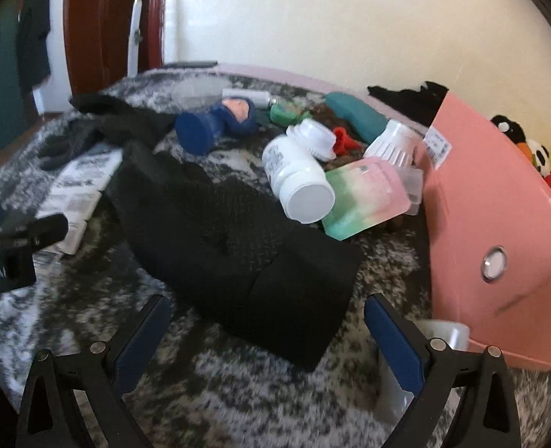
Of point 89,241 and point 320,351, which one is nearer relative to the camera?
point 320,351

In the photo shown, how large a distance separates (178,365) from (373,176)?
0.202 m

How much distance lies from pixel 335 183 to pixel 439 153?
0.601 feet

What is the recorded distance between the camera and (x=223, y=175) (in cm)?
22.1

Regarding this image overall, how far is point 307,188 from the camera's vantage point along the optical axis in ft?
0.533

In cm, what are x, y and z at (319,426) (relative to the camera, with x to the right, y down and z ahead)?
(2.8, 12.1, 10.0)

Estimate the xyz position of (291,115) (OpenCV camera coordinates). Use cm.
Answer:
(2.3, -15.2, 30.3)

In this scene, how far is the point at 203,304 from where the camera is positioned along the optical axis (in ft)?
0.428

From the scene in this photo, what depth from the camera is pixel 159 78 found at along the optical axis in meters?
0.419

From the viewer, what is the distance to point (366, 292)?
165 mm

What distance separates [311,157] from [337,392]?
7.05 inches

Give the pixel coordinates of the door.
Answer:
[98,31]

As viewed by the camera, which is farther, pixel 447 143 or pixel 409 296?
pixel 447 143

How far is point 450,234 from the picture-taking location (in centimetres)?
17.9

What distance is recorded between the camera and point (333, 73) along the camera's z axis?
2.003ft

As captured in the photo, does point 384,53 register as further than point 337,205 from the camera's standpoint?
Yes

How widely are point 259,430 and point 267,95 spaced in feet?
1.298

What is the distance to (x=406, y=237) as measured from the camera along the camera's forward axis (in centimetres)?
21.1
